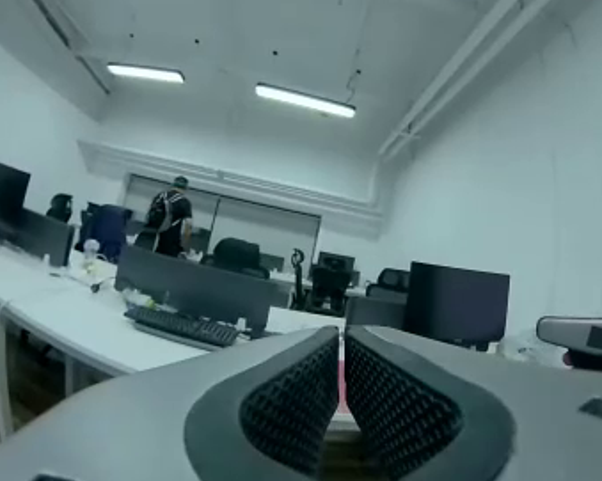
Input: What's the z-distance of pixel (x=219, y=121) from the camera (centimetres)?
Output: 421.2 centimetres
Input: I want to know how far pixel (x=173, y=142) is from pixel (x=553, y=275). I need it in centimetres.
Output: 506.1 centimetres
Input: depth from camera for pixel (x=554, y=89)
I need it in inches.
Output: 42.2 inches
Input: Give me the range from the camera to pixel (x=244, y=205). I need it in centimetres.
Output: 450.9 centimetres
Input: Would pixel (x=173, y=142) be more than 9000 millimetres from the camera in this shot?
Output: No
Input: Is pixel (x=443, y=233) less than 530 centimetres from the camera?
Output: Yes
